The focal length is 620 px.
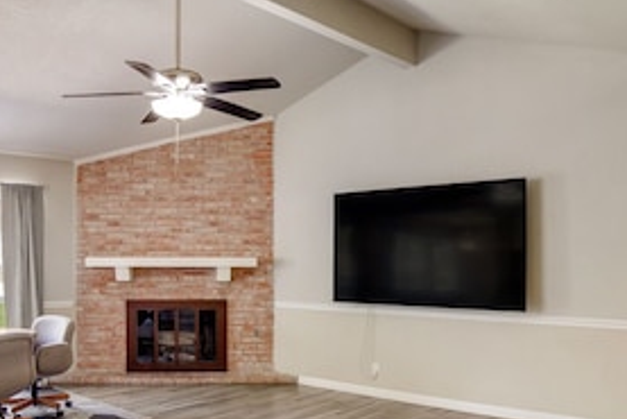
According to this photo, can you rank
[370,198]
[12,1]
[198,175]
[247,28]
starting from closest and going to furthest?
[12,1] → [247,28] → [370,198] → [198,175]

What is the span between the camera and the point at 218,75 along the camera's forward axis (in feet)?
18.2

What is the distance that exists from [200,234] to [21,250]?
76.8 inches

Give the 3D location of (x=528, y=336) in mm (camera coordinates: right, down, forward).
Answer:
(1721, 1048, 5117)

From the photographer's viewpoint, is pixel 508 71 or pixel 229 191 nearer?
pixel 508 71

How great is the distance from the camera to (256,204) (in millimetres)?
6827

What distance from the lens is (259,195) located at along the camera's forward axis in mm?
6827

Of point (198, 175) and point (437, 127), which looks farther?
point (198, 175)

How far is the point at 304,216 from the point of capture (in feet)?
21.4

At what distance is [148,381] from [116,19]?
154 inches

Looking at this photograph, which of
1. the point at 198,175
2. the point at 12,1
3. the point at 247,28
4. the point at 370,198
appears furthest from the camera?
the point at 198,175

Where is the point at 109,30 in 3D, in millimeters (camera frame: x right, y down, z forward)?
(-1437, -1230, 4376)

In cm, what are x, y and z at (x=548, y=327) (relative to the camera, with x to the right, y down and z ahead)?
(185, 96, 504)

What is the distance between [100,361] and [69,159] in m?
2.34

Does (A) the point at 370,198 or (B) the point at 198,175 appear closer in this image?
(A) the point at 370,198

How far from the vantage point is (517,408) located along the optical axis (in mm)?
5117

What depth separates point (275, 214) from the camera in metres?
6.78

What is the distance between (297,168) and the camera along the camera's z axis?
6619mm

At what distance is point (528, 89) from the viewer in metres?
5.26

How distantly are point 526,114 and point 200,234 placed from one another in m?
3.53

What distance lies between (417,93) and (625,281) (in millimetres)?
2351

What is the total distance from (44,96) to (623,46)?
452 cm

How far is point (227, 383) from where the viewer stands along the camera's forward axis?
6.56m
